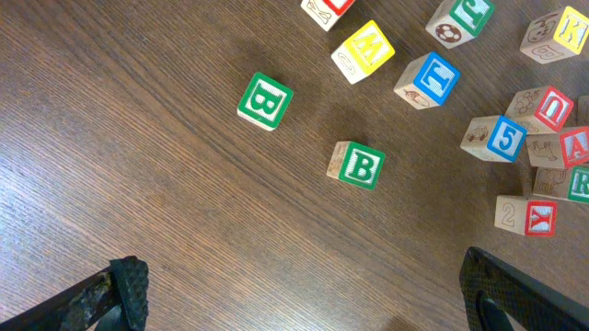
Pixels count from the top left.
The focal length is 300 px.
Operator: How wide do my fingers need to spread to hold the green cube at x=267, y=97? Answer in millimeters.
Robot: about 29mm
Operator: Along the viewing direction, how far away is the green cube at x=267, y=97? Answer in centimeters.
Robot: about 20.6cm
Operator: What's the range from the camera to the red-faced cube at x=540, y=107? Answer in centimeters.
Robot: about 24.4cm
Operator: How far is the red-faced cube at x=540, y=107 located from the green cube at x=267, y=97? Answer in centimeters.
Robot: about 22.5cm
